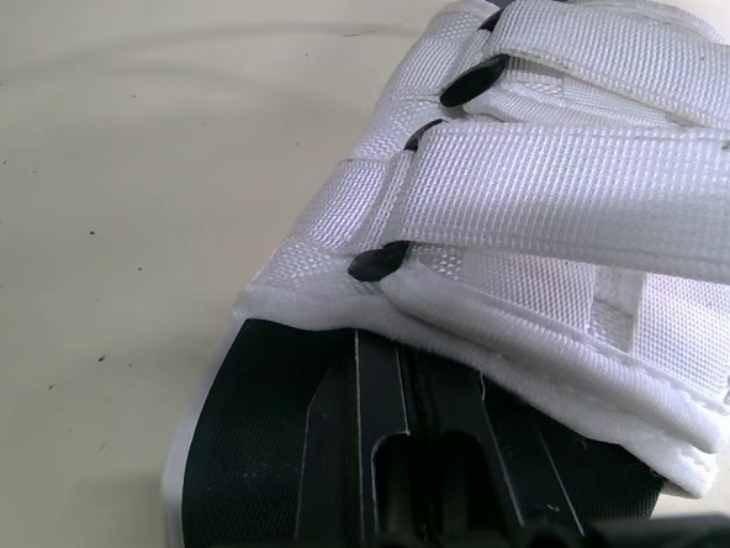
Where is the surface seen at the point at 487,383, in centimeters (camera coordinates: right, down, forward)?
(1.8, 1.6, 6.9)

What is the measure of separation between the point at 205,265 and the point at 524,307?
0.085 metres

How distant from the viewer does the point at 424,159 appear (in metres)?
0.075

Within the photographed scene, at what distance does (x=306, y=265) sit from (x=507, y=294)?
33mm

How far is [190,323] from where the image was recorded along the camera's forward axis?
0.376 ft

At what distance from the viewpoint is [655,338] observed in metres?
0.070

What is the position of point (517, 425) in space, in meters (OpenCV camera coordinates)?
(0.020, 0.020, 0.064)

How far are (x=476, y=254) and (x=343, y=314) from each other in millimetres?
22

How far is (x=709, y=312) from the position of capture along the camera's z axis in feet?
0.236

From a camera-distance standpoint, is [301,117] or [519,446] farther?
[301,117]

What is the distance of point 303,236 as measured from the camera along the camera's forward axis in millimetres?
83

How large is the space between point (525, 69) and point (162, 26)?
0.419 ft

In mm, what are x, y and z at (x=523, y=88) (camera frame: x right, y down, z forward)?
(27, -32, 83)

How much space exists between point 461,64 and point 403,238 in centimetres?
4.3

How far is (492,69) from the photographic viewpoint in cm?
8.6

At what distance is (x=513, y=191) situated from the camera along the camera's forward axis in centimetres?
6.7

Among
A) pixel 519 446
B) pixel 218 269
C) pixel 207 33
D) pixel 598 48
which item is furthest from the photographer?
pixel 207 33

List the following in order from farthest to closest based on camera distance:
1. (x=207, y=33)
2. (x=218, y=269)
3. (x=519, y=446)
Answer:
(x=207, y=33)
(x=218, y=269)
(x=519, y=446)

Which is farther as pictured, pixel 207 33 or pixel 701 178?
pixel 207 33

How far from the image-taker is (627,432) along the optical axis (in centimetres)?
7.3

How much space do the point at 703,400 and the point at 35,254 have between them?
5.45 inches

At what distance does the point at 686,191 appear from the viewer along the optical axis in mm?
62

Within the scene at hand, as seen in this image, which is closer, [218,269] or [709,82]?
[709,82]
